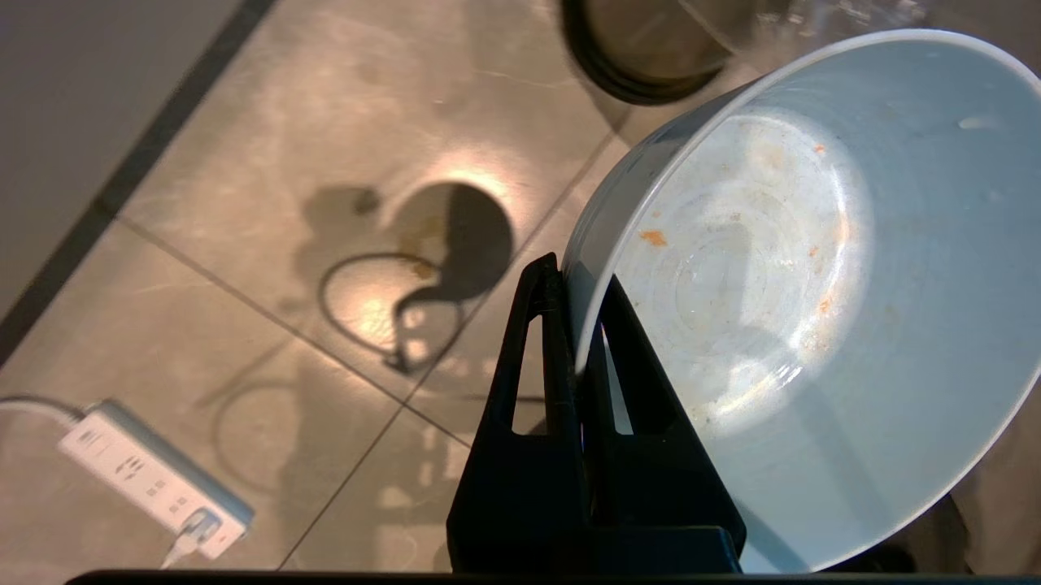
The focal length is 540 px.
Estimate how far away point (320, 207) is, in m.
0.592
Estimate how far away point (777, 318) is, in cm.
18.4
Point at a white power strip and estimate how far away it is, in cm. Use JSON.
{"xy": [110, 441], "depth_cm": 55.7}
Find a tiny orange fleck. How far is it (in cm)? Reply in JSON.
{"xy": [659, 242], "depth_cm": 16.3}
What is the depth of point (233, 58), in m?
0.552
